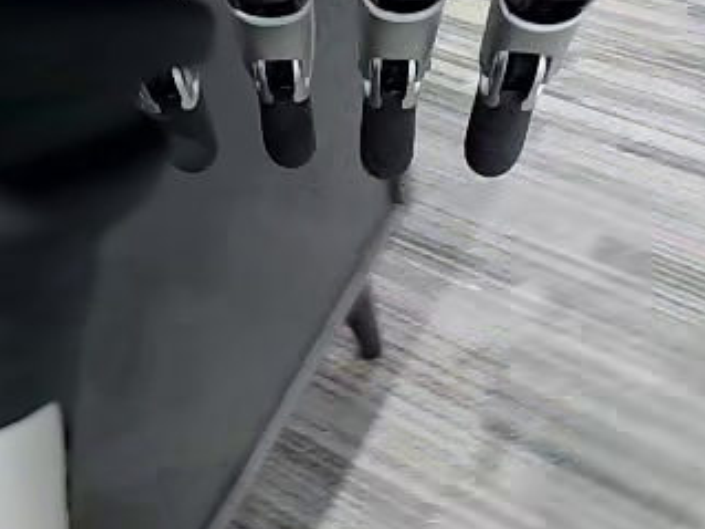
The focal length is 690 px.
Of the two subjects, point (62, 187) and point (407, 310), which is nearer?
point (62, 187)

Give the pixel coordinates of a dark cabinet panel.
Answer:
(217, 335)

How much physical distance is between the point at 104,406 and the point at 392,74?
0.173 meters

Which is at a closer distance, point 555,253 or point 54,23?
point 54,23

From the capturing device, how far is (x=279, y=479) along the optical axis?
634 mm

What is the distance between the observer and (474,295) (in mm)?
692

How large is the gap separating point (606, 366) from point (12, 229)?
645mm

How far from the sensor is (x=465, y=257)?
71.2 cm

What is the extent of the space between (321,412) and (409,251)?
0.191 m

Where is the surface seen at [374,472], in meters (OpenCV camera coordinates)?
(0.019, 0.190, 0.625)

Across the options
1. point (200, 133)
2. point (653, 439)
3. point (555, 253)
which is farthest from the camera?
point (555, 253)

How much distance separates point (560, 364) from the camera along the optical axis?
64.9 cm

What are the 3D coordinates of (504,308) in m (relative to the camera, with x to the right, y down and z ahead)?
(0.146, 0.043, 0.681)

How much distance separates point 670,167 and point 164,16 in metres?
0.745

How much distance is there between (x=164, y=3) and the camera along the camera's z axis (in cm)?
6.7

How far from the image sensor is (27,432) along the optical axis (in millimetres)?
70

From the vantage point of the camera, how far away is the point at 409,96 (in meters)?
0.162

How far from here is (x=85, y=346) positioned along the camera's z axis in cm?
23.5
